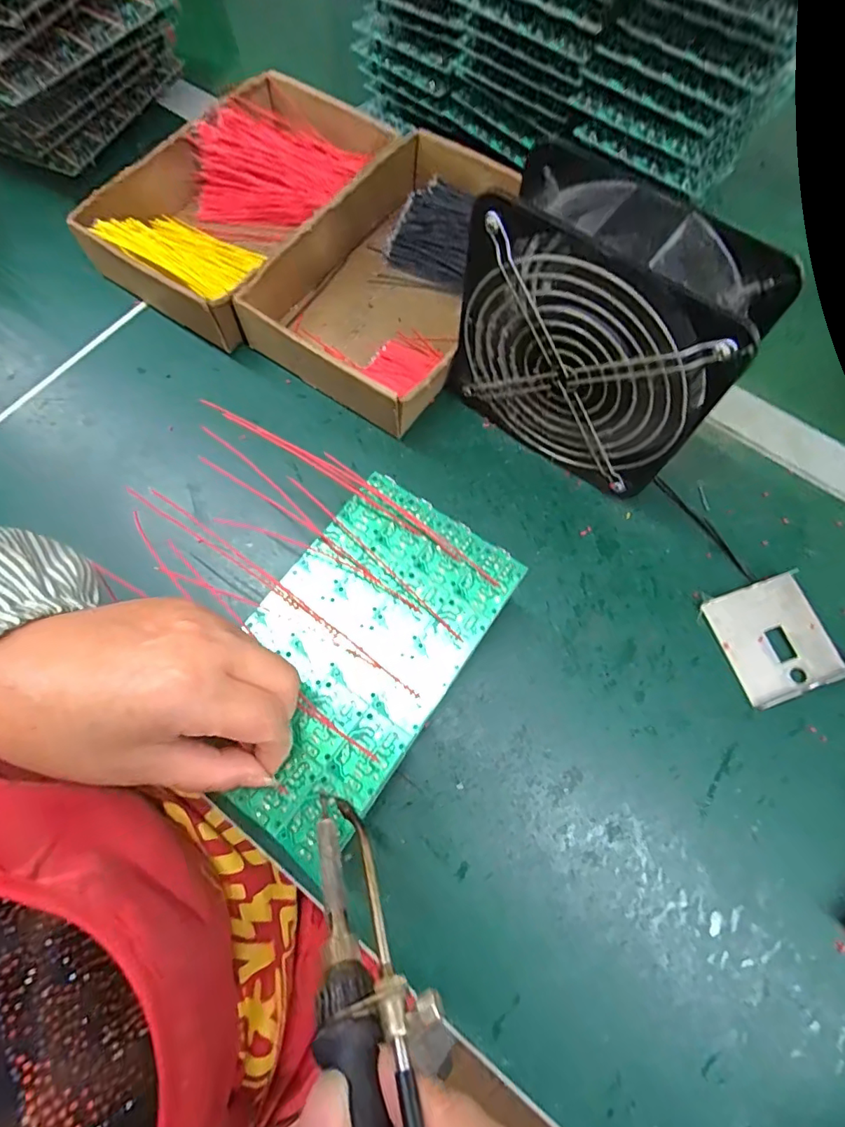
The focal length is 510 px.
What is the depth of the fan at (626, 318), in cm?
30.6
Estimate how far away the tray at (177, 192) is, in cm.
41.4
